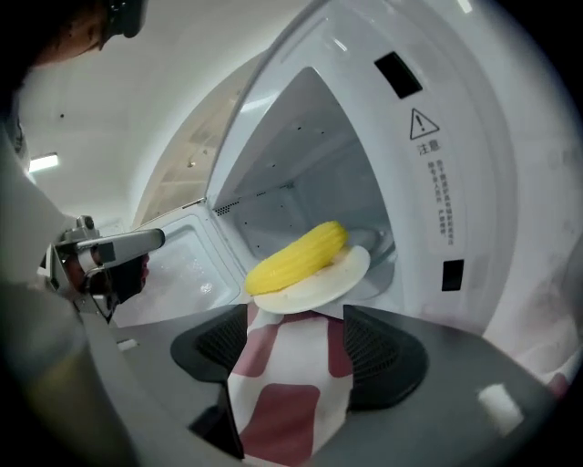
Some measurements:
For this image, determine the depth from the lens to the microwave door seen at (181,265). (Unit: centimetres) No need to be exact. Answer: 22 centimetres.
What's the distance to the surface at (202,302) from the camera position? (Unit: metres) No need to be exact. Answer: 0.23 metres.
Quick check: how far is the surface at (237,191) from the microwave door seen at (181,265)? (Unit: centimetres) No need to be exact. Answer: Around 18 centimetres.
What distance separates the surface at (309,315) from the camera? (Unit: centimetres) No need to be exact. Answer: It's roughly 19 centimetres from the lens.
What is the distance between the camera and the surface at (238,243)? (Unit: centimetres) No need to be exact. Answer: The depth is 29 centimetres.
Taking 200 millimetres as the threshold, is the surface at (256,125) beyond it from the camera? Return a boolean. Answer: False
